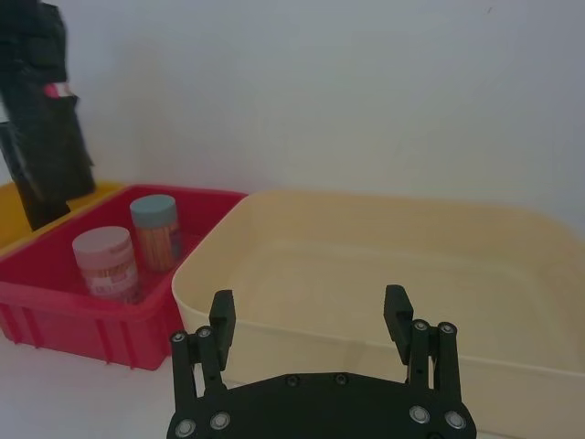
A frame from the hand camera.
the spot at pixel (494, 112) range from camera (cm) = 38.7
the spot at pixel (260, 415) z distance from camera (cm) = 10.1
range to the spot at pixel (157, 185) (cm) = 50.6
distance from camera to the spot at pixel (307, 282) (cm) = 41.6
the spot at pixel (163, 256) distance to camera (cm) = 41.9
